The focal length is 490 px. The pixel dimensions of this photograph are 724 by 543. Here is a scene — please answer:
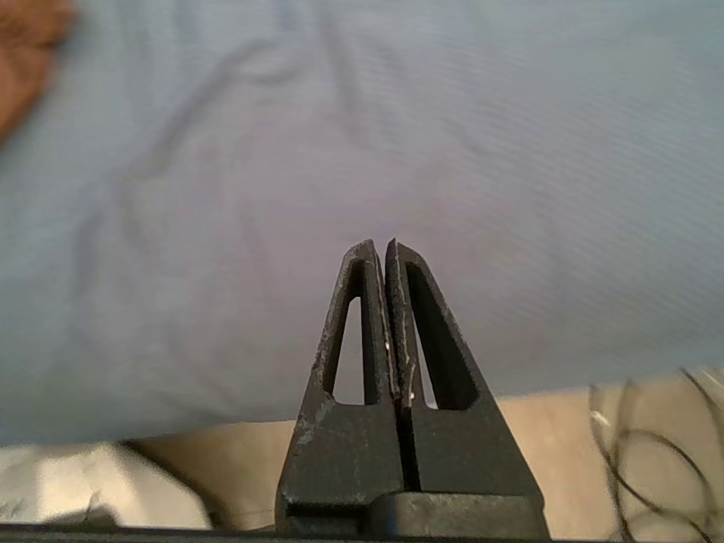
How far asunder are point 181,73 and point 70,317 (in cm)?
22.6

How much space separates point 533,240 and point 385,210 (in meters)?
0.12

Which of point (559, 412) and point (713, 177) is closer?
point (713, 177)

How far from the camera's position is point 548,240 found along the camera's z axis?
37.7 cm

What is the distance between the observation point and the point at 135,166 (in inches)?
15.12

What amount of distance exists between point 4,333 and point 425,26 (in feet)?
1.42

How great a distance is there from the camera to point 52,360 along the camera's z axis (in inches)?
13.28

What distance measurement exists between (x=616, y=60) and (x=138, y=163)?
42.7 cm

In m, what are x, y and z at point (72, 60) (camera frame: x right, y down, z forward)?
(-0.259, -0.189, 0.414)

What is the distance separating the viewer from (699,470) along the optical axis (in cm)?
92.9

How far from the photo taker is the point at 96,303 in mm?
347

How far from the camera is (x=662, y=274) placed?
1.226 feet

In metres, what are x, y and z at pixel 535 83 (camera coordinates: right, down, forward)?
(0.150, -0.164, 0.427)

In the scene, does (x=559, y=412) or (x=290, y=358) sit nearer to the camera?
(x=290, y=358)

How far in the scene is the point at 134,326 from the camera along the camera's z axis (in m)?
0.34

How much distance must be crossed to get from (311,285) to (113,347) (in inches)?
5.94

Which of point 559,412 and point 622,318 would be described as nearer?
point 622,318

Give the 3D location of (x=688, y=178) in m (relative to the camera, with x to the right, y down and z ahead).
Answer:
(0.264, -0.075, 0.400)

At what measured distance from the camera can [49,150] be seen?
0.39 meters

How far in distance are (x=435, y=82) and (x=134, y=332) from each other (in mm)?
319

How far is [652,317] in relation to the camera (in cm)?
37.1
